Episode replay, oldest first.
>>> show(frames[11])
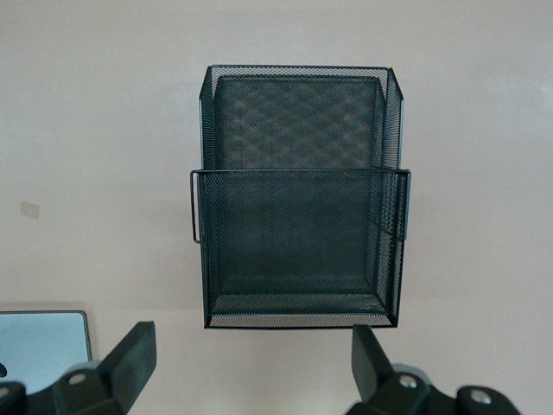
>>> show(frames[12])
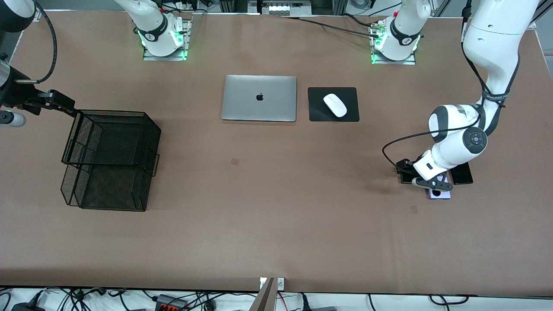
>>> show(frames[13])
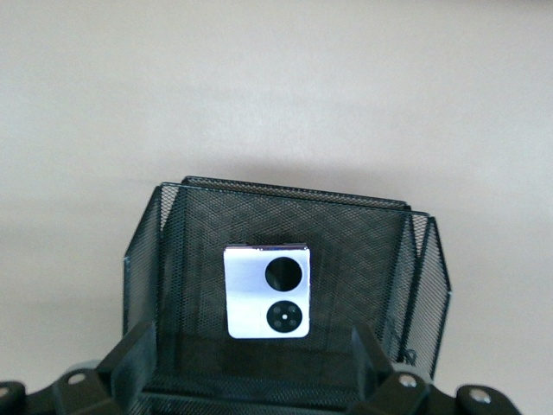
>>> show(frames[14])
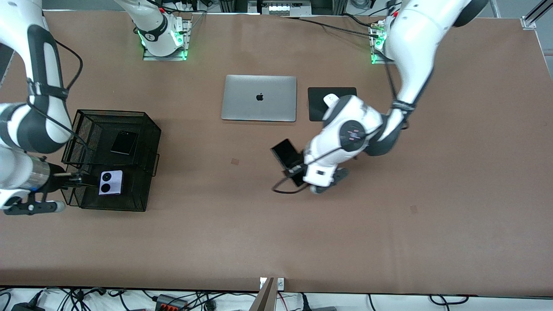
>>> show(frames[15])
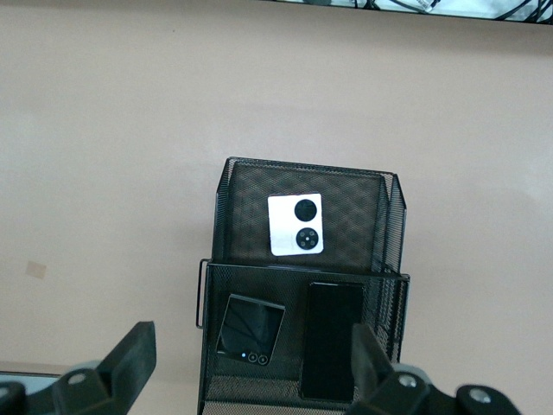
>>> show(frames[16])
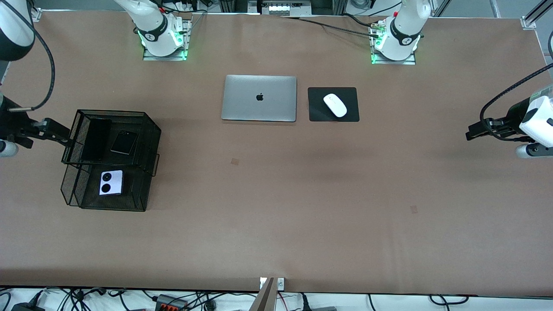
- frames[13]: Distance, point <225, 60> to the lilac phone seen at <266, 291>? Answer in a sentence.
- I'd say 23.1 centimetres.
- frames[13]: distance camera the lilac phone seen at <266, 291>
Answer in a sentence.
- It's roughly 29.3 centimetres from the lens.
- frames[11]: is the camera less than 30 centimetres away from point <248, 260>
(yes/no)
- no
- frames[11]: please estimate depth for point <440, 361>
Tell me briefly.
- Roughly 60.3 centimetres from the viewpoint.
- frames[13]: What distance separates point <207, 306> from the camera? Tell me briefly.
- Roughly 38.4 centimetres.
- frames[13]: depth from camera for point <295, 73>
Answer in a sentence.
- I'd say 33.9 centimetres.
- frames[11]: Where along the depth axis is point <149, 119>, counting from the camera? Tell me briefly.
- Somewhere near 51.8 centimetres.
